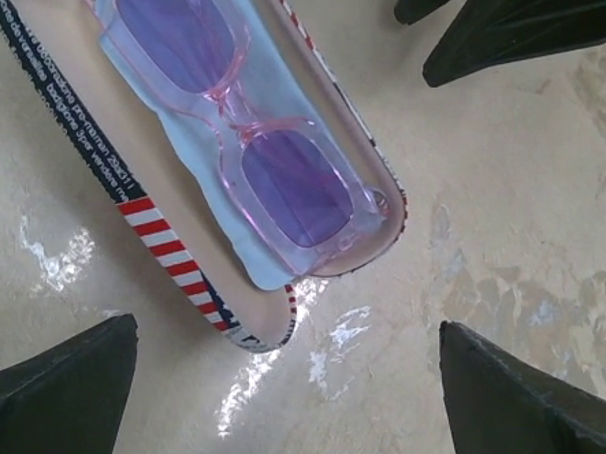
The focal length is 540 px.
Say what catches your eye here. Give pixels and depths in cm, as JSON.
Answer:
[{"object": "pink-framed sunglasses", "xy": [233, 118], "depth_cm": 20.7}, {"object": "light blue cloth", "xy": [279, 82], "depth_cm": 20.7}, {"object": "flag-print case", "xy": [92, 142], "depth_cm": 16.7}]

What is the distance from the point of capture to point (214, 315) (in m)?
0.177

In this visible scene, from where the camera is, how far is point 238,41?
20.4 centimetres

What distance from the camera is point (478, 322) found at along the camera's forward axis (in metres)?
0.287

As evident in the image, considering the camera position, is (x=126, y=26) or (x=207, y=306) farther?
(x=126, y=26)

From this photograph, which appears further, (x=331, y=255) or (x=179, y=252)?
(x=331, y=255)

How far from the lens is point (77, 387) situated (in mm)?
110

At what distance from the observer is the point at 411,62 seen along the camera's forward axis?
293mm

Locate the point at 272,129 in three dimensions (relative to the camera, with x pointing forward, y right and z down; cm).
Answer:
(20.8, -1.2, -3.8)

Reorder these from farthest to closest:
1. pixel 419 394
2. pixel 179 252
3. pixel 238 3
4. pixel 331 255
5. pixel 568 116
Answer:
pixel 568 116, pixel 419 394, pixel 331 255, pixel 238 3, pixel 179 252

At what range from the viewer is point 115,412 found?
0.131m

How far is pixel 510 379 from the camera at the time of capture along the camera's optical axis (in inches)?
3.85

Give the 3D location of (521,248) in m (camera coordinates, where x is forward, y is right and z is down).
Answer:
(0.310, 0.129, 0.013)

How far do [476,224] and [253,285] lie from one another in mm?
140

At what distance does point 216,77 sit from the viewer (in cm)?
20.4

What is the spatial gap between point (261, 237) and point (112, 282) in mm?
61

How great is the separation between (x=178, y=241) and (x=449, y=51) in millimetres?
146

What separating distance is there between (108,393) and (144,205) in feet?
0.208
